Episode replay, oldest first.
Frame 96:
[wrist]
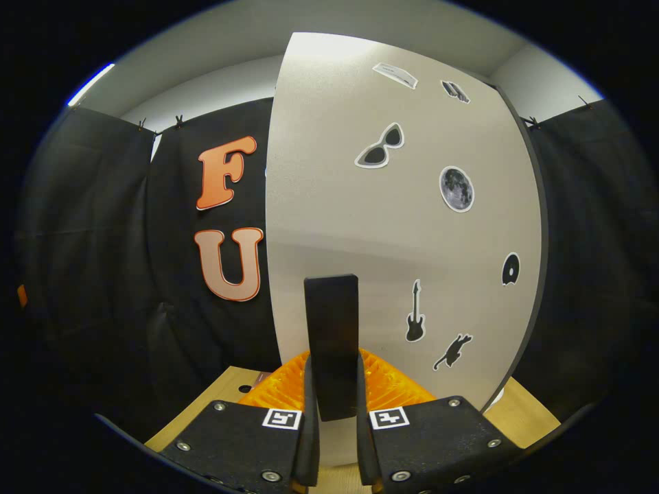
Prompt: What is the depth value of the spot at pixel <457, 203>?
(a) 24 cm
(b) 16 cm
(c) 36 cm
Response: (b)

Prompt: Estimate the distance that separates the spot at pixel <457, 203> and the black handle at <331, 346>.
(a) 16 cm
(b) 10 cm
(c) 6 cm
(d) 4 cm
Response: (a)

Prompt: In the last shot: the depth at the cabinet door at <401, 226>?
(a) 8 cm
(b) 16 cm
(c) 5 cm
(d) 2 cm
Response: (b)

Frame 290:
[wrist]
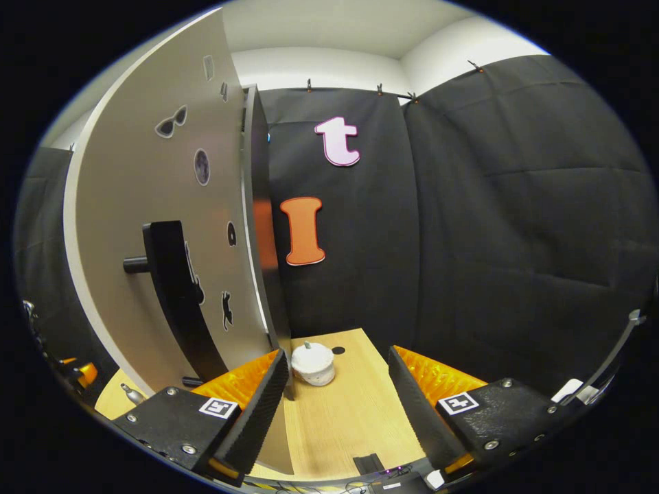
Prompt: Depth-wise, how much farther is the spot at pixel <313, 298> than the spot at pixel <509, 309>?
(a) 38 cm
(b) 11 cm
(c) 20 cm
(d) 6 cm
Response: (b)

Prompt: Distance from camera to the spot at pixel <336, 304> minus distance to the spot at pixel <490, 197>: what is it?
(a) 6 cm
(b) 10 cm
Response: (b)

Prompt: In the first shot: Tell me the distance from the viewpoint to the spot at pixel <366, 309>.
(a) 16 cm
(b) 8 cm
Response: (a)

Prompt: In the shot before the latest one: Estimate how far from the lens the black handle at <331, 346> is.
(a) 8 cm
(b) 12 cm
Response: (b)

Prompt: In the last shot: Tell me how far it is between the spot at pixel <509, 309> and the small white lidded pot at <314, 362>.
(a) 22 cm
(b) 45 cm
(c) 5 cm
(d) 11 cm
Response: (a)

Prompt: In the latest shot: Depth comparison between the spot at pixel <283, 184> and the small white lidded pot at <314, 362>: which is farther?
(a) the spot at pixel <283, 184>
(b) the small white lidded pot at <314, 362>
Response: (a)

